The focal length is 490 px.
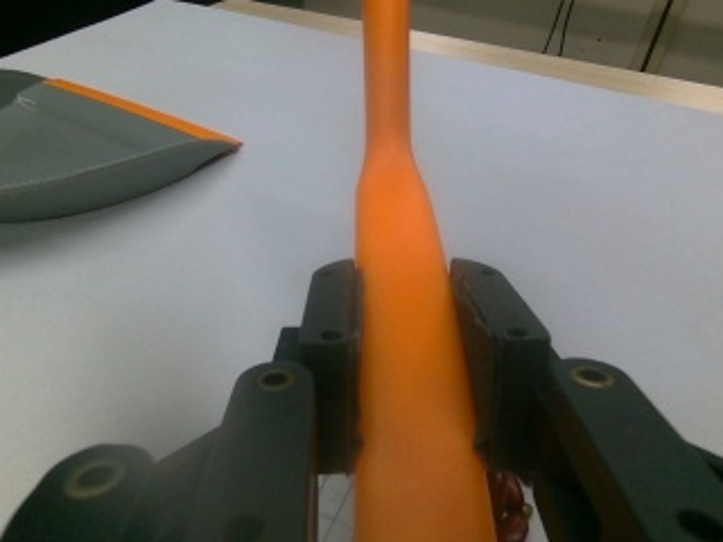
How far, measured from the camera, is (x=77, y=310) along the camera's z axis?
19.8 centimetres

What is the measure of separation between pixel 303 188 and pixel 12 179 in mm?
160

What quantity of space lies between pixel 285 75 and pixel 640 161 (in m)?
0.246

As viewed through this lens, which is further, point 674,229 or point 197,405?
point 674,229

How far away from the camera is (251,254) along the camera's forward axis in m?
0.222

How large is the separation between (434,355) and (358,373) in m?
0.014

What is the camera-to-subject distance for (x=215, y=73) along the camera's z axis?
1.206 ft

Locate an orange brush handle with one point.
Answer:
(394,226)

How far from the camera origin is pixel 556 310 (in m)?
0.196

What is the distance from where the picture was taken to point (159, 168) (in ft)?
0.818

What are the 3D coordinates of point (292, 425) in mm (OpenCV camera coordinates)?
(-8, 19, 60)

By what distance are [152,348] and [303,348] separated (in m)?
0.130

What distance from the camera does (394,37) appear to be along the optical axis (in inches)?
5.14

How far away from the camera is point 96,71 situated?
37.4 centimetres

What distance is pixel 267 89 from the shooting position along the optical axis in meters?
0.347

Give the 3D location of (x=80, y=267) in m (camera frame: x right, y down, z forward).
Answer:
(-0.125, -0.001, 0.217)

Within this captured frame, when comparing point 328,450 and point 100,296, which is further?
point 100,296

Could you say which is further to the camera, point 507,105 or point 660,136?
point 507,105
